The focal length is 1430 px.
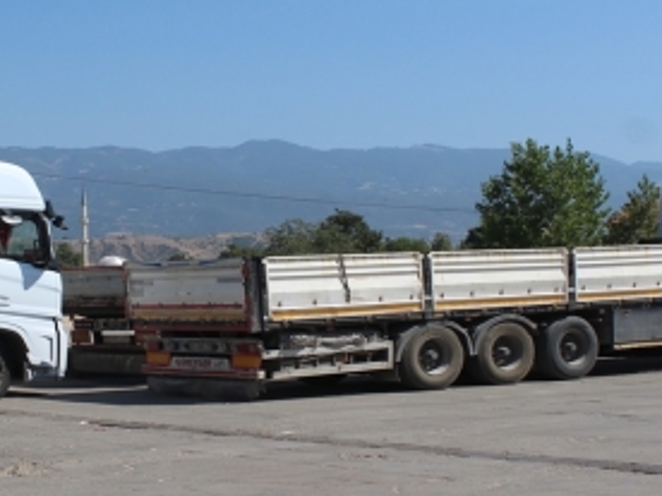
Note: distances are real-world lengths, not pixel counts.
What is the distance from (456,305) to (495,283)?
0.88 metres

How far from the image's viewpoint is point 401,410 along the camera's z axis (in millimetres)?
18038

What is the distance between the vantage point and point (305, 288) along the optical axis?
19429 millimetres

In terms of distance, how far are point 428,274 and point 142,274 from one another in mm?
4140

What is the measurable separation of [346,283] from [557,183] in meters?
53.7

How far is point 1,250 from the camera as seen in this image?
2001cm

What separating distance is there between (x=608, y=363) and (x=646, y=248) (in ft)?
11.7

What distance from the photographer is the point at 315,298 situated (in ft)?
64.1

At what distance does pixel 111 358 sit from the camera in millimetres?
23848

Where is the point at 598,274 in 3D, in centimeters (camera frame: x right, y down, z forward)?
(421, 42, 2306)

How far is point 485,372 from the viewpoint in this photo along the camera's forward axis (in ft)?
70.7

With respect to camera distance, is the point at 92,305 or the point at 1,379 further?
the point at 92,305

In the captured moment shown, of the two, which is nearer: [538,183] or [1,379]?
[1,379]

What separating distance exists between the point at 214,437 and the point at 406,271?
595 cm

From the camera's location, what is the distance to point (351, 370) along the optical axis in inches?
789

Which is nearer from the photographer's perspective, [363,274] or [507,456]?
[507,456]

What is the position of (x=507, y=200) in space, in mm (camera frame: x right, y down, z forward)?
(8892, -2430, 73510)

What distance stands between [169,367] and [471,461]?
318 inches

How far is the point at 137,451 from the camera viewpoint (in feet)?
46.5

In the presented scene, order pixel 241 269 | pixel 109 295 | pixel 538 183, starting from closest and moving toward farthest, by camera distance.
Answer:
1. pixel 241 269
2. pixel 109 295
3. pixel 538 183

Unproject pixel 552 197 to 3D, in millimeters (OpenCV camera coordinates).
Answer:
(10992, -2505, 72370)

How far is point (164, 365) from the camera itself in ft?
67.1

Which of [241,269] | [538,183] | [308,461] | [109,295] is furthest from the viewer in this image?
[538,183]
